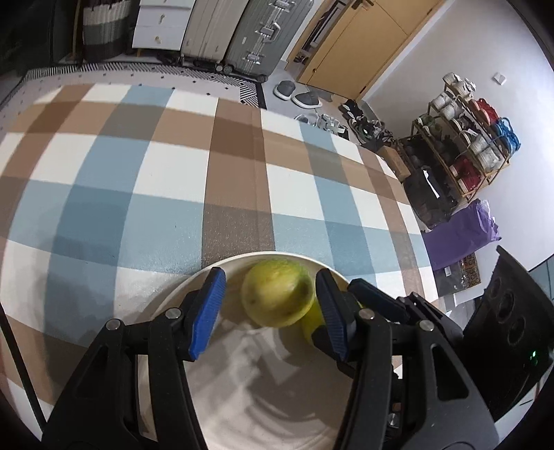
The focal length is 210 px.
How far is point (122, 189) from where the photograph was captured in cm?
15.0

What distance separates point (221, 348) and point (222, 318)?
22 mm

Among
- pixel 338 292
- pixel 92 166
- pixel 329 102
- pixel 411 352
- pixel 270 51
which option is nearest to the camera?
pixel 411 352

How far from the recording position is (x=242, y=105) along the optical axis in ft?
0.911

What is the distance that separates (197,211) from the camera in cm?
17.4

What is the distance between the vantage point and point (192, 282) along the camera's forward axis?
121mm

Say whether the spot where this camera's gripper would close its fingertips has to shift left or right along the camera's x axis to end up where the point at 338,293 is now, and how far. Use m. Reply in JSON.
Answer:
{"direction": "right", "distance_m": 0.034}

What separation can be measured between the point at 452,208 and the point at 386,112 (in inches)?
49.90

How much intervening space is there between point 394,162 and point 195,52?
4.780 ft

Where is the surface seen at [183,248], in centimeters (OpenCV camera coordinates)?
(-6.8, 2.4, 15.4)

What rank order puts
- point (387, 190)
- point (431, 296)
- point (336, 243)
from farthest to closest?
1. point (387, 190)
2. point (431, 296)
3. point (336, 243)

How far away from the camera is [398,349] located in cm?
6.6

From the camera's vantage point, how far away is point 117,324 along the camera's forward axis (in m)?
0.064

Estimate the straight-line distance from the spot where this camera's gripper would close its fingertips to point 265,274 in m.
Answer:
0.004

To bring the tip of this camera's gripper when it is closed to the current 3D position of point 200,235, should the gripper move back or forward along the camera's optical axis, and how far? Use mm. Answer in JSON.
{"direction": "forward", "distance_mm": 35}

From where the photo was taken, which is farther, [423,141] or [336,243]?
[423,141]

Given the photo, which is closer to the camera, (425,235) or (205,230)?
(205,230)

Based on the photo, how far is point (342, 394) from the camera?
13.8cm

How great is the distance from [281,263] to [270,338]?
0.205 feet

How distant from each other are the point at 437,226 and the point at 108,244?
1.518 meters

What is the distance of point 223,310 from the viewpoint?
13.9 centimetres

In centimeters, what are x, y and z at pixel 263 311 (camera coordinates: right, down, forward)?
(-0.5, 5.9, 12.5)

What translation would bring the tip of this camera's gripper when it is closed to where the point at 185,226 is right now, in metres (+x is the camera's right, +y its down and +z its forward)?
(-0.069, -0.027, 0.033)

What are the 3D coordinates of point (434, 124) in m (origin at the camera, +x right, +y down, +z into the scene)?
(1.173, -0.668, 1.083)

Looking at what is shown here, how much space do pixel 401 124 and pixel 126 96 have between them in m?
2.152

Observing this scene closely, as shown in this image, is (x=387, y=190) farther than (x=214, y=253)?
Yes

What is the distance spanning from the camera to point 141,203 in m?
0.154
